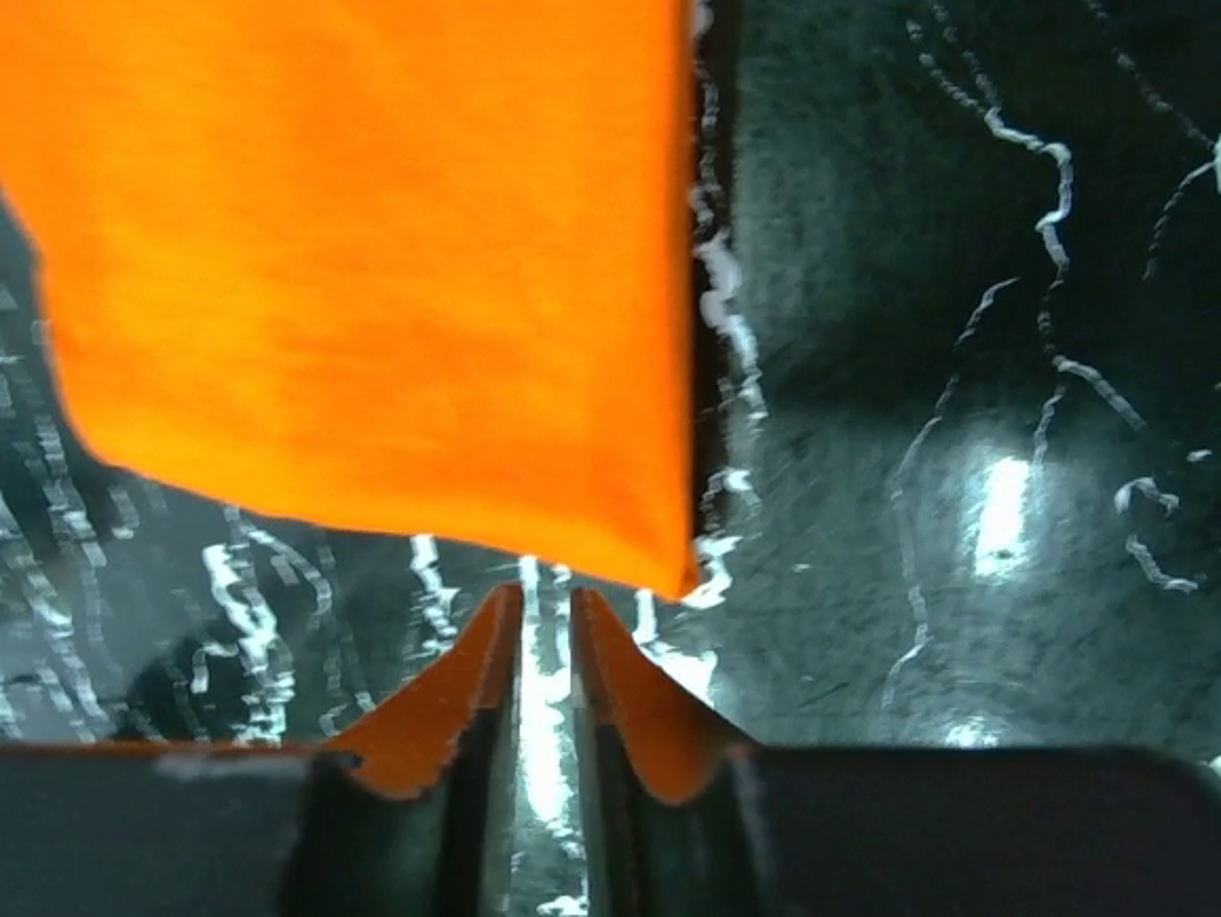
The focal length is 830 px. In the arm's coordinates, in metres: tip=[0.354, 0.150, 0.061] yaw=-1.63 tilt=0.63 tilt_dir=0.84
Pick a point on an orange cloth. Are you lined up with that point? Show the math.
Orange cloth: at (360, 229)
Spot straight below the gripper: (629, 516)
Error right in the image ≈ -0.064 m
Error up in the image ≈ 0.054 m
Image right, in the arm's axes = (cos(yaw), sin(yaw)) = (cos(-1.63), sin(-1.63)) = (-0.059, -0.998)
Image up, in the arm's axes = (-sin(yaw), cos(yaw)) = (0.998, -0.059)
Move = error right · image right + error up · image up = -0.064 · (-0.059, -0.998) + 0.054 · (0.998, -0.059) = (0.058, 0.061) m
Target = tip + move = (0.354, 0.150) + (0.058, 0.061) = (0.412, 0.211) m
Distance to move = √(0.058² + 0.061²) = 0.084 m
Lined up (within 0.02 m)? 0.084 ≥ 0.02, so no
